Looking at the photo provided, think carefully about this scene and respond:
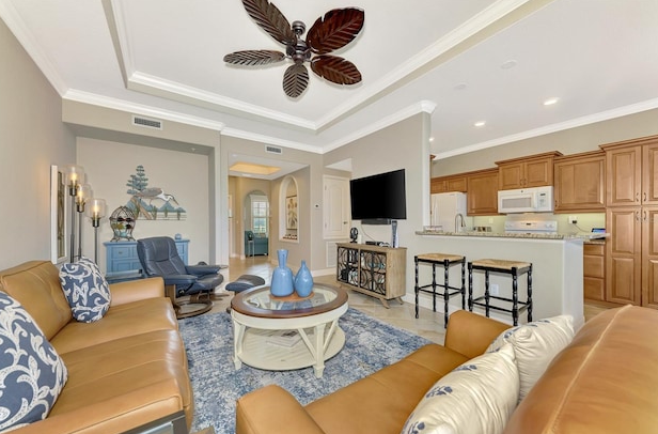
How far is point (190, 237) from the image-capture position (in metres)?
4.81

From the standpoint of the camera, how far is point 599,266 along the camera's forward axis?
11.7 feet

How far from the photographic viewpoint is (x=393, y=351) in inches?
89.1

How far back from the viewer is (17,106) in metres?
2.21

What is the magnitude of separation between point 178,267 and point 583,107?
6.07m

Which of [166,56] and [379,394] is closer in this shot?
[379,394]

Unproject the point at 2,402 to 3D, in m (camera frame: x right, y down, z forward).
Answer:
(-1.02, 0.58, 0.82)

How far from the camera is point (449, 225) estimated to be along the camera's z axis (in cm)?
542

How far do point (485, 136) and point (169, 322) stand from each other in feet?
18.2

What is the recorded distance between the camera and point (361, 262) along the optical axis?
3974 millimetres

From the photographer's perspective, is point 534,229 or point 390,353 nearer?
point 390,353

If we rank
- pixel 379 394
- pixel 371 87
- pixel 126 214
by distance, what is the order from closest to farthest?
pixel 379 394, pixel 371 87, pixel 126 214

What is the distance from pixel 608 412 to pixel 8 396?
1568mm

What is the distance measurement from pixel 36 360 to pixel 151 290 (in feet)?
4.99

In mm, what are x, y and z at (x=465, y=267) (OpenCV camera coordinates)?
(1677, 627, 3152)

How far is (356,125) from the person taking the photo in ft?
14.2

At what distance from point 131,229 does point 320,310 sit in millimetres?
4006

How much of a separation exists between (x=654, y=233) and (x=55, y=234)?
7.13 meters

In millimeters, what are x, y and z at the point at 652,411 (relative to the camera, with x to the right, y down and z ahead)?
(531, 319, 415)

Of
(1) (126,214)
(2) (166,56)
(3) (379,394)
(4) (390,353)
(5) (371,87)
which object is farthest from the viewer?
(1) (126,214)

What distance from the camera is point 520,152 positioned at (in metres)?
4.67

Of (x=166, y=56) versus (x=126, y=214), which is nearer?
(x=166, y=56)

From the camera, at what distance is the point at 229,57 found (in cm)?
211
